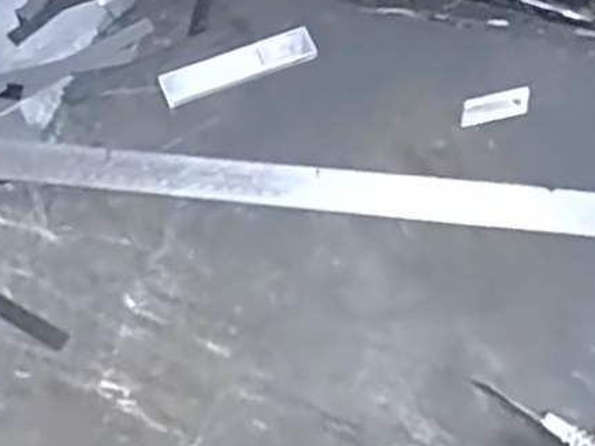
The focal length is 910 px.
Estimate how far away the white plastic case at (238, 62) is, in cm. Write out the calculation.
Edge pixels: (162, 93), (313, 39)
True size ≈ 11.3 cm
Size in pixels = sqrt((313 - 162)^2 + (93 - 39)^2) = 160 px
Distance = focal length * true size / size in pixels = 910 * 11.3 / 160 = 64.3 cm
